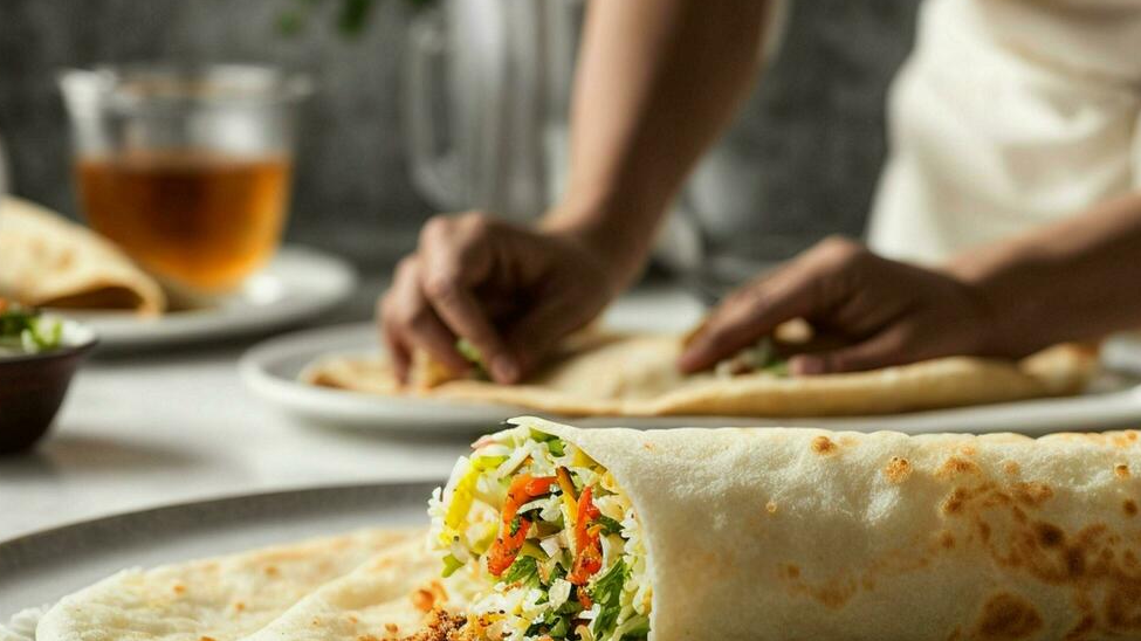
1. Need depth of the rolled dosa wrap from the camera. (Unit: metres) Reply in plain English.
The distance from the camera to the rolled dosa wrap is 0.613 m.
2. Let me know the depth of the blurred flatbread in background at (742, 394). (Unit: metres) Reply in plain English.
In this image, the depth of the blurred flatbread in background at (742, 394) is roughly 0.826 m.
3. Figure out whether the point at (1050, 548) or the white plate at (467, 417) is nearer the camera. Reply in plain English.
When the white plate at (467, 417) and the point at (1050, 548) are compared by distance to the camera, the closer is the point at (1050, 548).
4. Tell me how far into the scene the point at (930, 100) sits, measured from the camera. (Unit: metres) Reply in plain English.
From where the picture was taken, the point at (930, 100) is about 1.096 m away.
